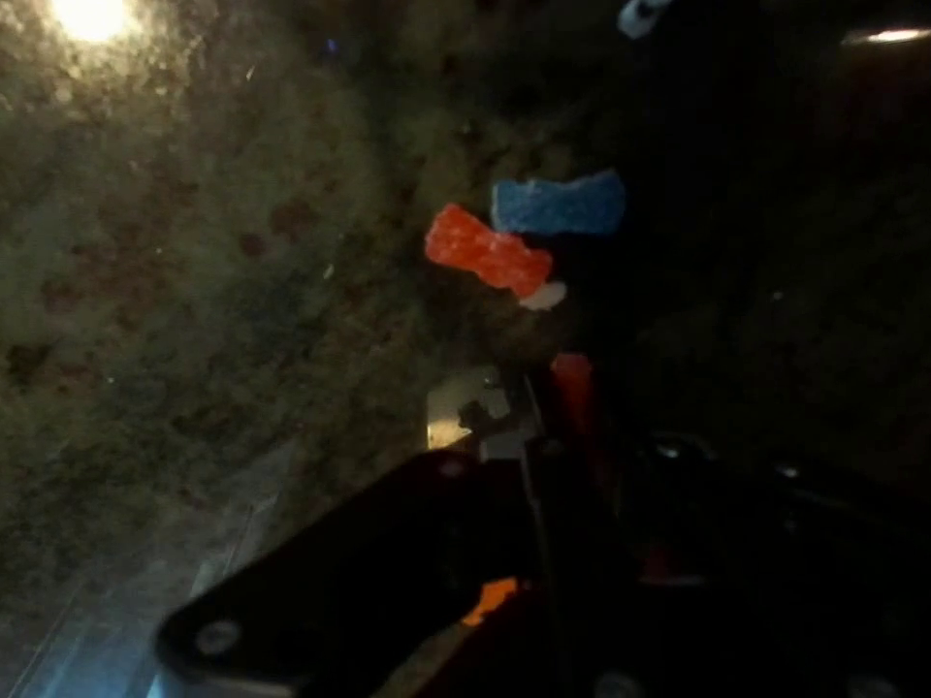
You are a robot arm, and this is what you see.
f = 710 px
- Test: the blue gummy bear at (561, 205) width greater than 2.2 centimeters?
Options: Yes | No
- No
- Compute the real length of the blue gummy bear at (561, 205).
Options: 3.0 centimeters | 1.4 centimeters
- 3.0 centimeters
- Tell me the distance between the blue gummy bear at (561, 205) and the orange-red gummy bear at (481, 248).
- 2.0 centimeters
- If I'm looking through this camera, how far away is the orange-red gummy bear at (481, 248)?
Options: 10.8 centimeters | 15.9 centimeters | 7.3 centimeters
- 15.9 centimeters
